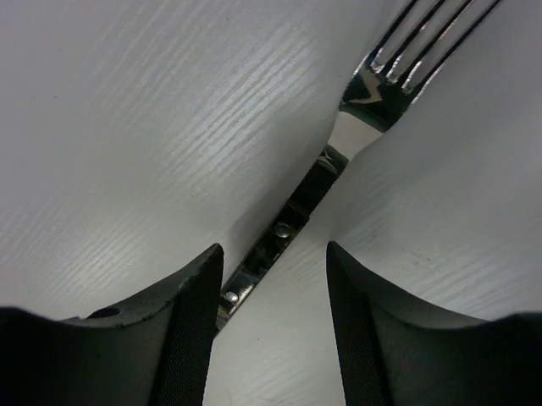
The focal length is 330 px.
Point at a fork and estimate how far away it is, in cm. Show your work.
Position in the image: (394, 74)
Edge pixels: (388, 28), (439, 71)
Apparent span = √((439 - 388)² + (71 - 28)²) = 67 px
Physical span ≈ 2.3 cm
Depth = focal length · physical span / apparent span = 330 · 2.3 / 67 = 11.3 cm
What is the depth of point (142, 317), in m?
0.07
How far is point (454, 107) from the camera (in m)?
0.12
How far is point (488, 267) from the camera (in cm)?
14.2
